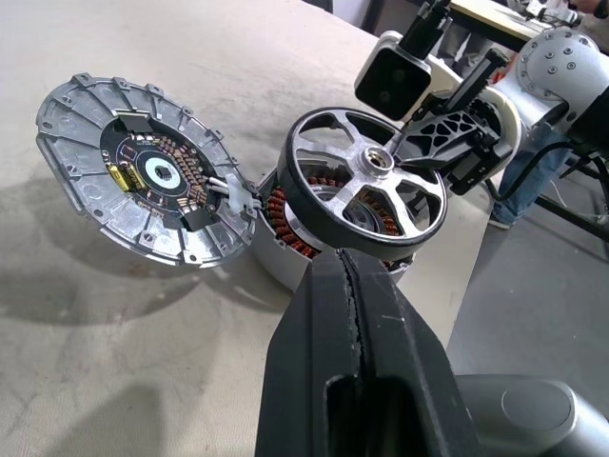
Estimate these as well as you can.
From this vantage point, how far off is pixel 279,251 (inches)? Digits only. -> 6.8
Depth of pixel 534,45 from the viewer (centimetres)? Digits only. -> 27.5
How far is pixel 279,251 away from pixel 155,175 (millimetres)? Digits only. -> 62
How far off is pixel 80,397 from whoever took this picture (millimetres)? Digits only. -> 130
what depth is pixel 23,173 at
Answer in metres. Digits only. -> 0.193
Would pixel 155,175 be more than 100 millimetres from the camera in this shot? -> Yep
